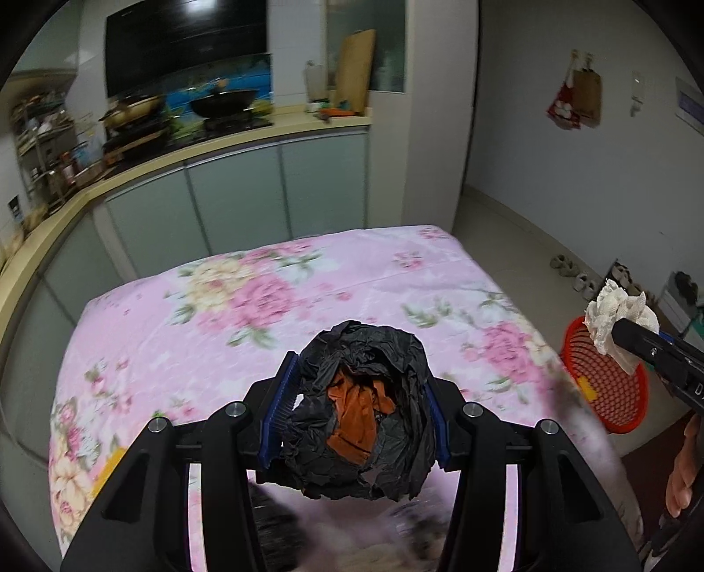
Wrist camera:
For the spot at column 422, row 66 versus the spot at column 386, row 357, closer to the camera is the spot at column 386, row 357.
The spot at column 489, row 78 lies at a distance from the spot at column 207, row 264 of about 241.8 cm.
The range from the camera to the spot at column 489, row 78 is 146.1 cm.
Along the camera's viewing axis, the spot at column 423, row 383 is 9.2 cm out.
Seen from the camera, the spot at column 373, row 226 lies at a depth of 125.7 cm.
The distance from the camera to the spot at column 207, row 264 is 35.8 cm.
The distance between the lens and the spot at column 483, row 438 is 6.1 cm.
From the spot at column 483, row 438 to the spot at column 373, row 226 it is 124.9 cm.
